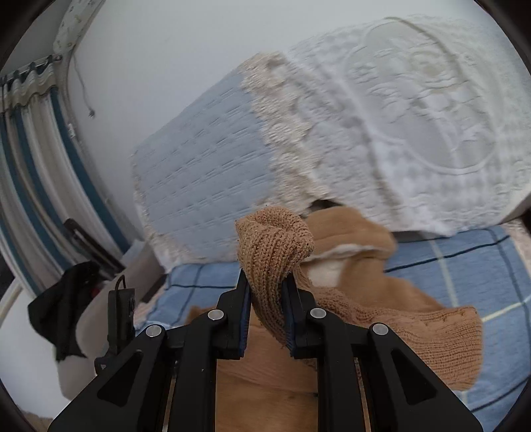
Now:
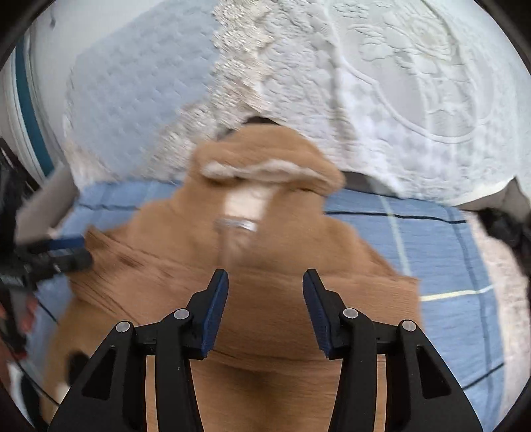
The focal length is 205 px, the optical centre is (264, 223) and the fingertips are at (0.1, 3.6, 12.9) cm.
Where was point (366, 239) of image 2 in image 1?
[421, 286]
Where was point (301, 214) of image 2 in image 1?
[366, 279]
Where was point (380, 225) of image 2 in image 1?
[432, 270]
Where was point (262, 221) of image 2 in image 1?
[337, 288]
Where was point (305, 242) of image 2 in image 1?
[370, 303]
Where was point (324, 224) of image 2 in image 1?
[384, 284]
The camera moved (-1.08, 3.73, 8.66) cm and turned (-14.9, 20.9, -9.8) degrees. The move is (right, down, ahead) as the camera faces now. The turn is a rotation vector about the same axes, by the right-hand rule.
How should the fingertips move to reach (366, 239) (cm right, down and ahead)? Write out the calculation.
Match in image 1: (421, 286)
Lens distortion: too large to triangulate
Depth by eye ~ 27.9 cm
Right of the camera ~ 15.3 cm
Down from the camera ~ 2.4 cm
From the fingertips = (right, down, depth) - fingertips = (15.3, 2.4, 27.9) - (0.1, 3.6, 12.9) = (15.2, -1.2, 15.0) cm
Between the fingers? no
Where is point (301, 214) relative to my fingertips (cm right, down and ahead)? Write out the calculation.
Match in image 1: (366, 279)
Lens distortion: too large to triangulate
Depth by eye ~ 24.7 cm
Right of the camera = (x - centre x) * depth / focal length = (301 - 264) * 24.7 / 205 = 4.5 cm
Down from the camera = (y - centre y) * depth / focal length = (214 - 223) * 24.7 / 205 = -1.1 cm
From the fingertips = (right, down, depth) - fingertips = (4.5, -1.1, 24.7) - (0.1, 3.6, 12.9) = (4.4, -4.7, 11.8) cm
Between the fingers? no
